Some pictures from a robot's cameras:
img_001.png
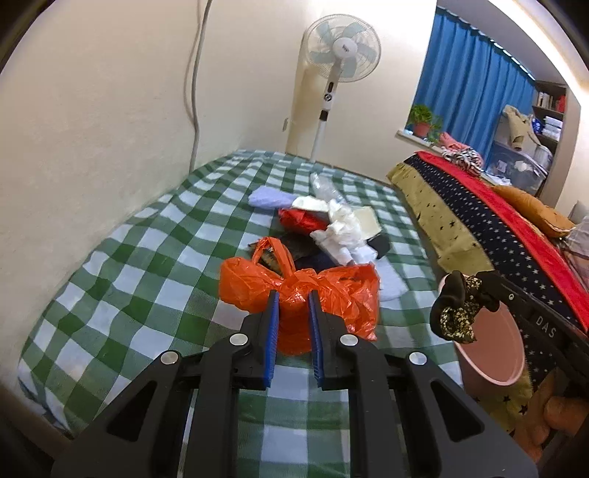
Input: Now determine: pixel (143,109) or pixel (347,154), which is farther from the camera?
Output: That's pixel (347,154).
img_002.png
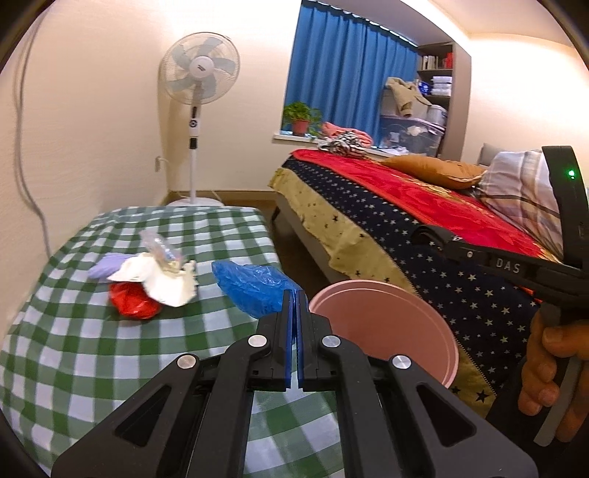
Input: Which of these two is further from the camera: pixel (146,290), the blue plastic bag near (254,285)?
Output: Pixel (146,290) is further away.
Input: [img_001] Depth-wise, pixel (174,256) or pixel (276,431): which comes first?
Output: Closer: pixel (276,431)
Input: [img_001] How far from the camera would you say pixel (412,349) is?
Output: The depth is 20.1 centimeters.
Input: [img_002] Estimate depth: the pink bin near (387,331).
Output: Looks like 39.9 centimeters.
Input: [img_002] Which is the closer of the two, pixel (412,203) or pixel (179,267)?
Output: Pixel (179,267) is in front.
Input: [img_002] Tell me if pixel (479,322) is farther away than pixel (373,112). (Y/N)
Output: N
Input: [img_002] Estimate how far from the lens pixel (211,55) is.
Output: Maybe 81.5 centimeters.
